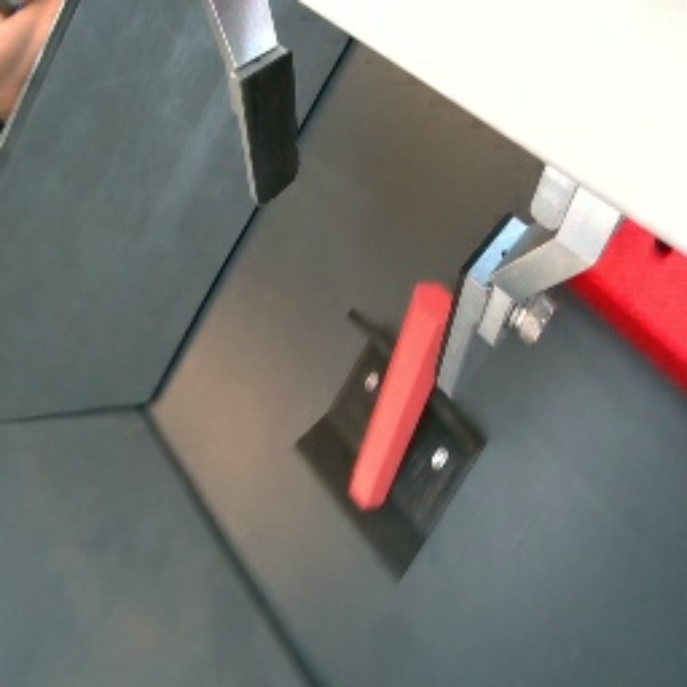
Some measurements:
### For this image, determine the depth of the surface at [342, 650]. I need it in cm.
It's about 37.0 cm away.

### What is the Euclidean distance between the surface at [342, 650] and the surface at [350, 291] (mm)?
Around 244 mm.

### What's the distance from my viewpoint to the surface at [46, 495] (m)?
I'd estimate 0.411 m.

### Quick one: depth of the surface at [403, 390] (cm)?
Looks like 28.1 cm.

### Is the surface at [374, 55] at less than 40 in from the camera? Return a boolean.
true

